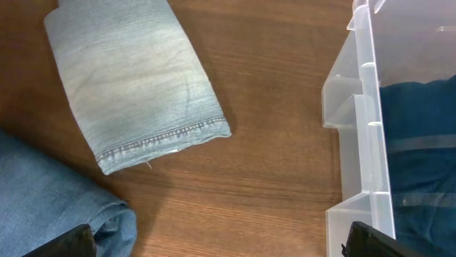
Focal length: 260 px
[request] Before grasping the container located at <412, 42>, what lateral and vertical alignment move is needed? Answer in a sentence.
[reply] It needs 8.1 inches to the right and 1.9 inches up.
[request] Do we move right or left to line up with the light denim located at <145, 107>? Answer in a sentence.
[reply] I'm going with left.
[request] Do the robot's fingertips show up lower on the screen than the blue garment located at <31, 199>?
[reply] Yes.
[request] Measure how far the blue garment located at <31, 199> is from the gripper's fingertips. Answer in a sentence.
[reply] The fingertips are 9.4 inches from the blue garment located at <31, 199>.
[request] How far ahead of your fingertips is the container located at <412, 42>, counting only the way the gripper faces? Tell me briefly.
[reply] Around 9.2 inches to go.
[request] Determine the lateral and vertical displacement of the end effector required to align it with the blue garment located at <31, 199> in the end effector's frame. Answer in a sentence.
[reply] The alignment correction needed for the blue garment located at <31, 199> in gripper coordinates is 7.2 inches to the left and 3.3 inches down.
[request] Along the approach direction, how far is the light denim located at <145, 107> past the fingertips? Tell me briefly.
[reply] Still 8.4 inches.
